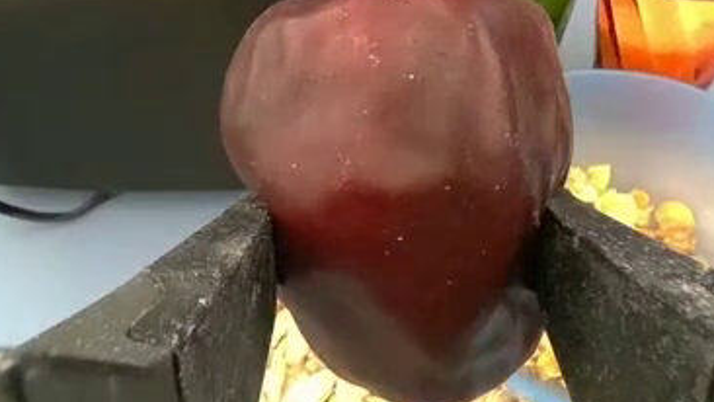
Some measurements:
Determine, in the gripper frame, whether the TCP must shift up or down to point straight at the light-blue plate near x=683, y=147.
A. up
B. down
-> B. down
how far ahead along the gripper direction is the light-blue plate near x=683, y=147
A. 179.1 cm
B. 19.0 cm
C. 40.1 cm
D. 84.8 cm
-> B. 19.0 cm
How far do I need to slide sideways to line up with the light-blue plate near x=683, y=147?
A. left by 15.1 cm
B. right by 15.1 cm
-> B. right by 15.1 cm
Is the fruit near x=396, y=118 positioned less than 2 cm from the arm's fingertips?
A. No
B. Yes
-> A. No
